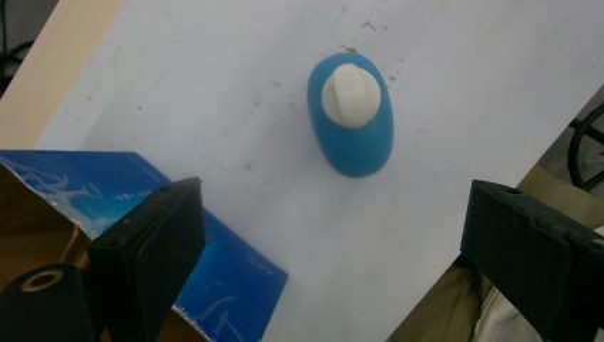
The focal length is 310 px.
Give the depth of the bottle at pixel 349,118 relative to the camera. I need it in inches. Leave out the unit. 6.7
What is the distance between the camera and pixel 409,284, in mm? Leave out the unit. 363
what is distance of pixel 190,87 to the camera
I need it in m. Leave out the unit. 0.374
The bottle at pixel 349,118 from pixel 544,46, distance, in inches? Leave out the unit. 12.1
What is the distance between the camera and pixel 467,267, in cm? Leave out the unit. 53.1
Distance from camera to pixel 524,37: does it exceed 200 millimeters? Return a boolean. True
